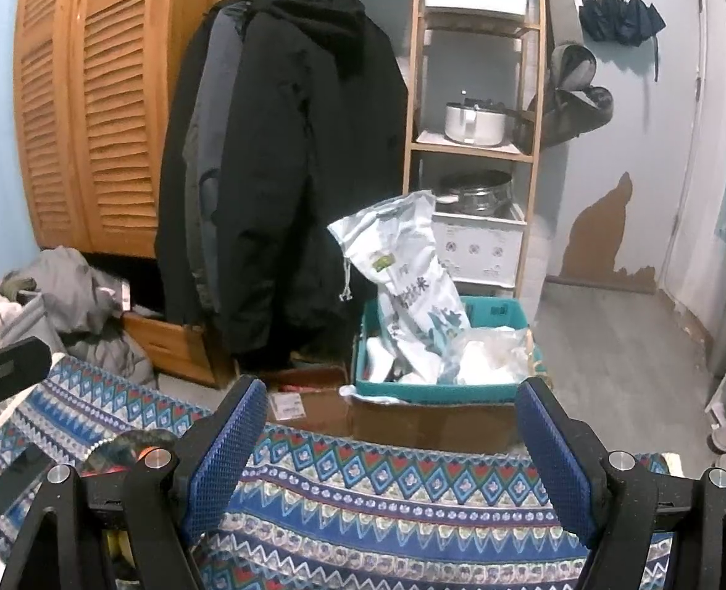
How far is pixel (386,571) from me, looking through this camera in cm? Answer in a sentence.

It's 35.1 centimetres away.

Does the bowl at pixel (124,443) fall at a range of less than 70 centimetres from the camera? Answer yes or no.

yes

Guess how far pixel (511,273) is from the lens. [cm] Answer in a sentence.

Its depth is about 84.0 centimetres.

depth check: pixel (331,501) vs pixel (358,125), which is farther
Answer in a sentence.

Pixel (358,125) sits farther back.

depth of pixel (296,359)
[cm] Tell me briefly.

Close to 104.6 centimetres.

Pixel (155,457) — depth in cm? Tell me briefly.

7.4 centimetres or so.

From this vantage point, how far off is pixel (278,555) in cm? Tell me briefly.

Around 35.1 centimetres.

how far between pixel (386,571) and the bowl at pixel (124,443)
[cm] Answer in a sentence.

My estimate is 40.4 centimetres.

